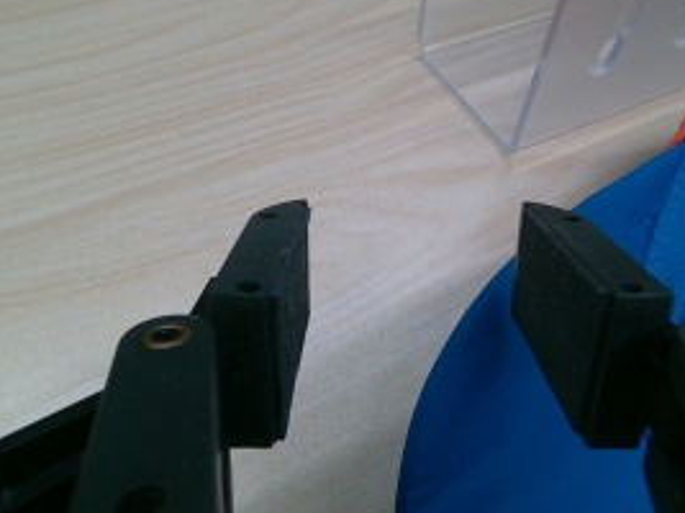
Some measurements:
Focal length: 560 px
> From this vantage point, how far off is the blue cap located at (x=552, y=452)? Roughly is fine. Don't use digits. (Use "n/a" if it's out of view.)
ten centimetres
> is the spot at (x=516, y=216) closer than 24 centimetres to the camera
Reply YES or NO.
YES
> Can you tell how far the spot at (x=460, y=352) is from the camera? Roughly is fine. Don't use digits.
eleven centimetres
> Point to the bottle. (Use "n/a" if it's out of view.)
n/a
